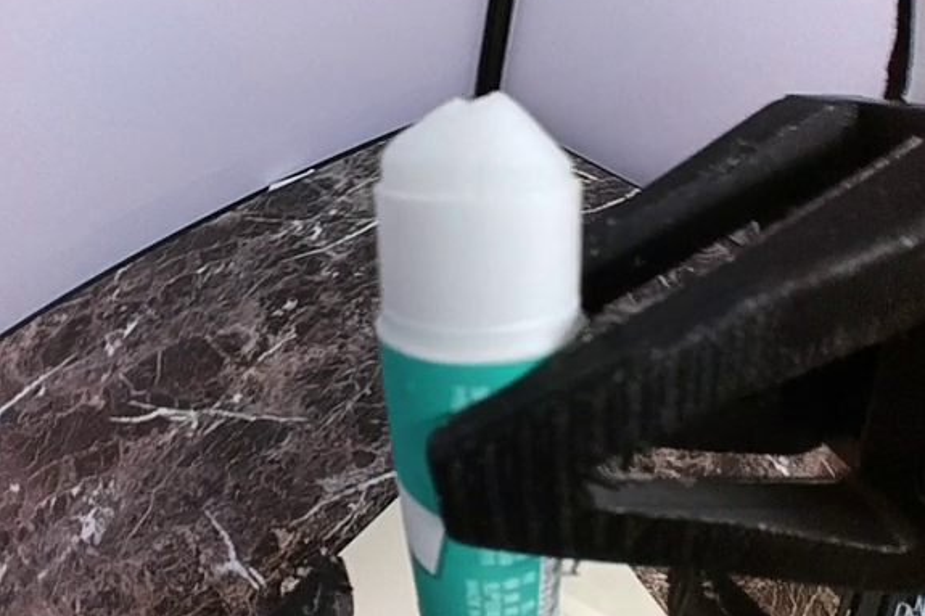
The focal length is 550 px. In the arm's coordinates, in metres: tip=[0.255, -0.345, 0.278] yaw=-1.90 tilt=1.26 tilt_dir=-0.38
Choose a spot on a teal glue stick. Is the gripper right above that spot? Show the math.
Teal glue stick: at (475, 193)
Where the gripper would land: (513, 581)
Error right in the picture ~ -0.016 m
Error up in the picture ~ 0.008 m
Picture right, in the arm's axes = (cos(yaw), sin(yaw)) = (cos(-1.90), sin(-1.90)) = (-0.323, -0.946)
Picture up, in the arm's axes = (-sin(yaw), cos(yaw)) = (0.946, -0.323)
Move = error right * picture right + error up * picture up = -0.016 * (-0.323, -0.946) + 0.008 * (0.946, -0.323) = (0.013, 0.013) m
New position = tip + move = (0.255, -0.345) + (0.013, 0.013) = (0.268, -0.332) m
Length of the move = sqrt(0.013**2 + 0.013**2) = 0.018 m
Lined up (within 0.02 m)? 0.018 < 0.02, so yes
